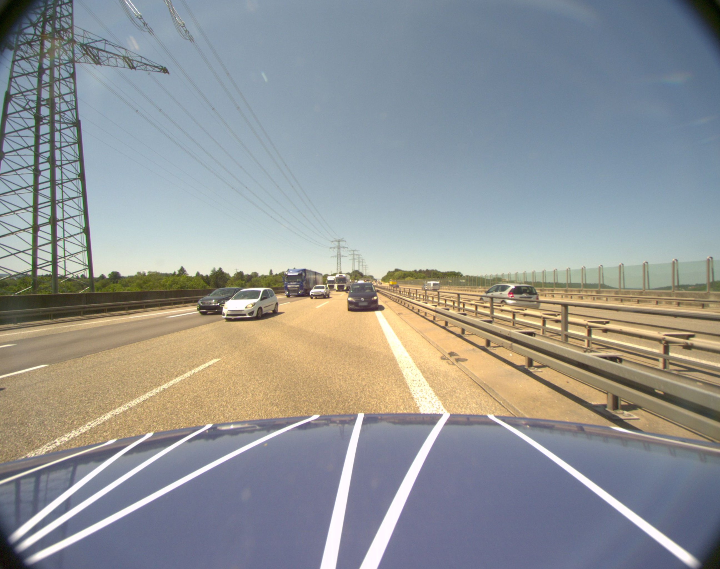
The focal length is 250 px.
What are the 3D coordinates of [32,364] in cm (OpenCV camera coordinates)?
(-790, 185, 608)

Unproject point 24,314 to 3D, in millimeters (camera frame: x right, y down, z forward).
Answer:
(-15284, 1209, 11449)

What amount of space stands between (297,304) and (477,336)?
1822 cm

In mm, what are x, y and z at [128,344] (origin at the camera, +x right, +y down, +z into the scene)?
(-7212, 1781, 7826)

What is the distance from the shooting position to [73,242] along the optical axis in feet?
118

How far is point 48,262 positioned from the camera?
115ft

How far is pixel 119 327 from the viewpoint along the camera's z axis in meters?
11.3

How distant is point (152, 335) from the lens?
30.1 feet

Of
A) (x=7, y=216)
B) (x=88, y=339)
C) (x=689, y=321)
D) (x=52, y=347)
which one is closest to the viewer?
(x=52, y=347)

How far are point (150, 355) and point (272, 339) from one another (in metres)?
3.00

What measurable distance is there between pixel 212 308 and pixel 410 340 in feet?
38.9

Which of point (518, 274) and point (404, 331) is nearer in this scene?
point (404, 331)

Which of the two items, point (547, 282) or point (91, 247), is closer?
point (547, 282)

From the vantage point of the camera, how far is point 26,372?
5.50 meters

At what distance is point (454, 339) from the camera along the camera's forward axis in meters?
6.86

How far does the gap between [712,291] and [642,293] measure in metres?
4.31

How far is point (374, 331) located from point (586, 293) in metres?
7.67

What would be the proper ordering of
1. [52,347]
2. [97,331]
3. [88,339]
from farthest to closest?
[97,331] → [88,339] → [52,347]

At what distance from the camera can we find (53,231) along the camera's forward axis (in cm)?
3074

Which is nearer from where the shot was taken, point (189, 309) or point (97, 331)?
point (97, 331)

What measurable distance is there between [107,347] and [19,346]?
11.2ft

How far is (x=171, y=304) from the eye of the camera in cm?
2181

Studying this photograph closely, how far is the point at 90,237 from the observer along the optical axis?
36.4 metres
